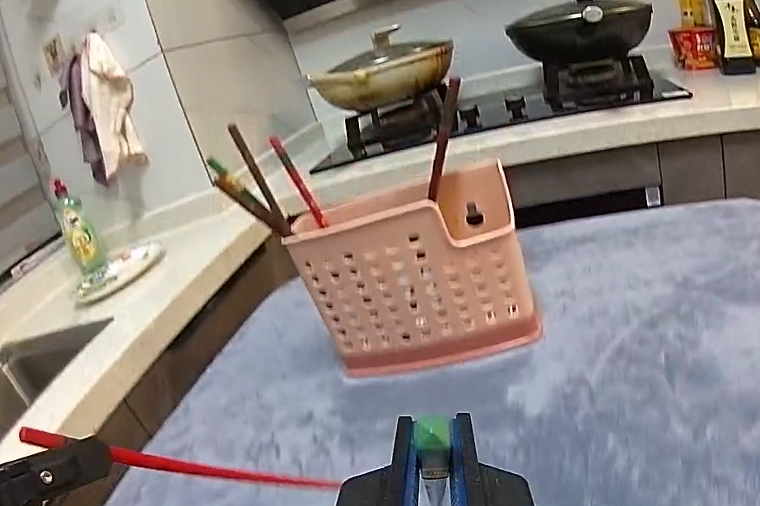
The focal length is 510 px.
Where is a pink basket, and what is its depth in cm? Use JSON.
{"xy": [412, 287], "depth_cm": 41.2}
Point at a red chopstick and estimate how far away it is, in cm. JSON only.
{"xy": [32, 436], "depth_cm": 16.6}
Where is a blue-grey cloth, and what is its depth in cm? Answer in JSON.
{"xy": [710, 399], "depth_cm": 31.0}
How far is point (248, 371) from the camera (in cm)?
53.8
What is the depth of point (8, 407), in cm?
65.3
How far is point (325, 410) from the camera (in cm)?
43.6
